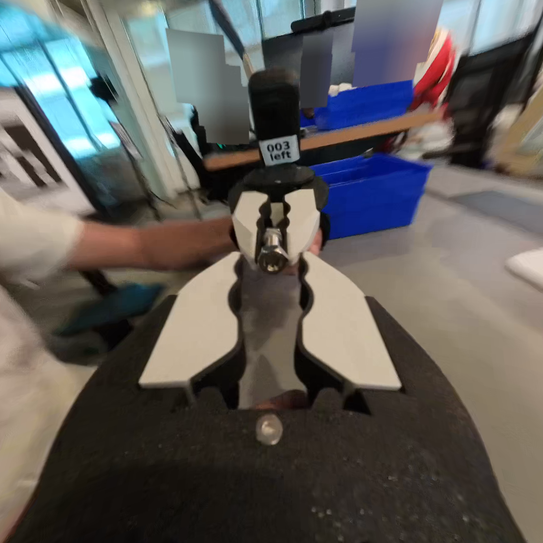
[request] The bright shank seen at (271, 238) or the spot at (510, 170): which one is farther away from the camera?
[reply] The spot at (510, 170) is deeper.
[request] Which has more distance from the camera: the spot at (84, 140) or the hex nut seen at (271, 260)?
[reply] The spot at (84, 140), it's more distant.
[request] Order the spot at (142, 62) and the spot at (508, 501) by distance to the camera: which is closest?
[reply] The nearer one is the spot at (508, 501).
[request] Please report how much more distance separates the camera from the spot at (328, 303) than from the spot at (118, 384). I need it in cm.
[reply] Looks like 2.8 cm.
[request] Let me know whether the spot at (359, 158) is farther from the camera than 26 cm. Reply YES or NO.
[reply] YES
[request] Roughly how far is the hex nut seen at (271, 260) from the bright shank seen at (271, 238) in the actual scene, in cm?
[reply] About 2.4 cm.
